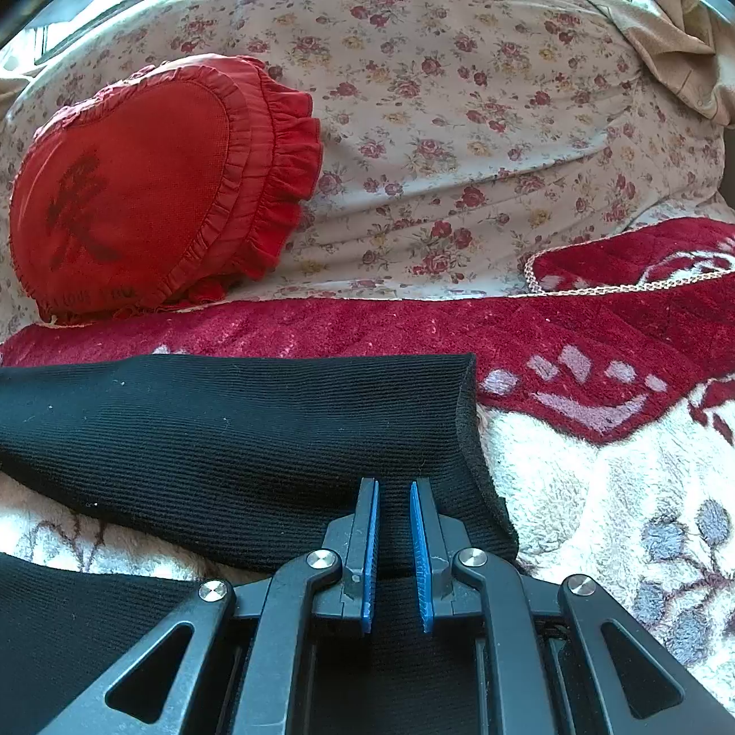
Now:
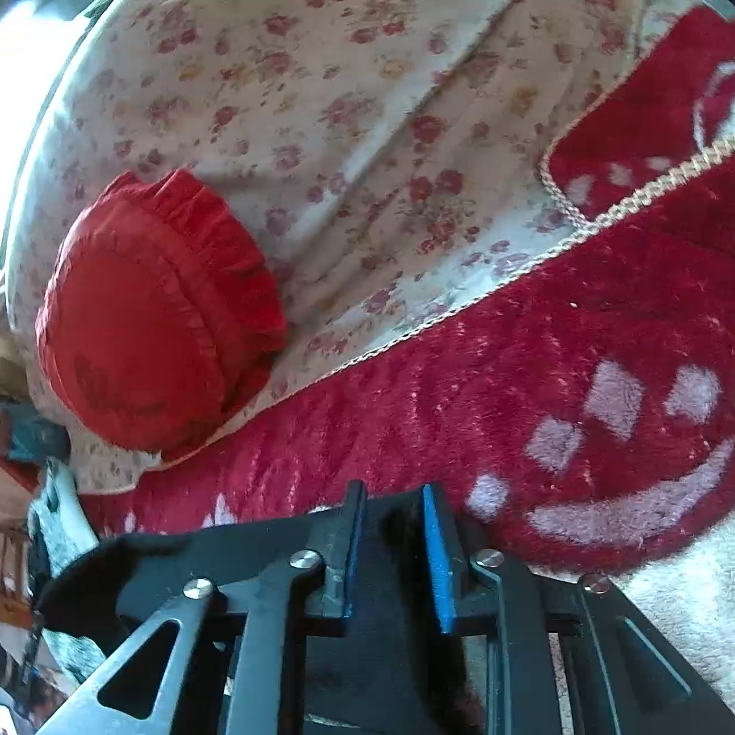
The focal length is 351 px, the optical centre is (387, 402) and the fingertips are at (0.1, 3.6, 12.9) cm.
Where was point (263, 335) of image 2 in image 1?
[253, 255]
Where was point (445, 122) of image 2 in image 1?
[486, 200]
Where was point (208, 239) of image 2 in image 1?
[292, 151]
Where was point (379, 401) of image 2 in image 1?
[394, 320]
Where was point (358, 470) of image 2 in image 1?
[375, 349]
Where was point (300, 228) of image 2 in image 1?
[344, 199]
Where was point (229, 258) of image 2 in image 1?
[290, 176]
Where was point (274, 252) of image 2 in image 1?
[310, 201]
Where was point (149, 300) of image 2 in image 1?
[209, 152]
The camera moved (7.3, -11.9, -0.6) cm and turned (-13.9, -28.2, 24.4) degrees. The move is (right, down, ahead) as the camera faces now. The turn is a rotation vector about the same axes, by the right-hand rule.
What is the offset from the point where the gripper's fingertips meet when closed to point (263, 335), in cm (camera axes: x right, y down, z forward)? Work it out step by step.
In image 1: (253, 255)
Lens distortion: large, but it mostly cancels out here
Without the rotation = (253, 255) rotated by (13.9, 28.2, -24.4) degrees = (356, 202)
Disparity in y = 202 − 335 = -133 px
Pixels from centre = 202 − 402 = -200 px
Depth = (focal length × move down − pixels from centre × move ahead) ÷ disparity = (351 × (-11.9) − (-200) × (-0.6)) ÷ (-133) = (-4176.9 − 120) ÷ (-133) = -4296.9 ÷ (-133) = 32.3 cm
Right of the camera ≈ -12.2 cm
Down from the camera ≈ -6.5 cm
From the fingertips = (right, down, depth) − fingertips = (-12.2, -6.5, 32.3) − (0.1, 3.6, 12.9) = (-12.3, -10.1, 19.4) cm
Would closing now pinch that exact spot? no
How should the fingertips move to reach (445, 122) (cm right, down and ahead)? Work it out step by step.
In image 1: (486, 200)
Lens distortion: large, but it mostly cancels out here
Without the rotation = (486, 200) rotated by (13.9, 28.2, -24.4) degrees = (589, -105)
Disparity in y = -105 − 122 = -227 px
Pixels from centre = -105 − 402 = -507 px
Depth = (focal length × move down − pixels from centre × move ahead) ÷ disparity = (351 × (-11.9) − (-507) × (-0.6)) ÷ (-227) = (-4176.9 − 304.2) ÷ (-227) = -4481.1 ÷ (-227) = 19.7 cm
Right of the camera ≈ 4.3 cm
Down from the camera ≈ -20.9 cm
From the fingertips = (right, down, depth) − fingertips = (4.3, -20.9, 19.7) − (0.1, 3.6, 12.9) = (4.2, -24.5, 6.8) cm
Would closing now pinch that exact spot? no
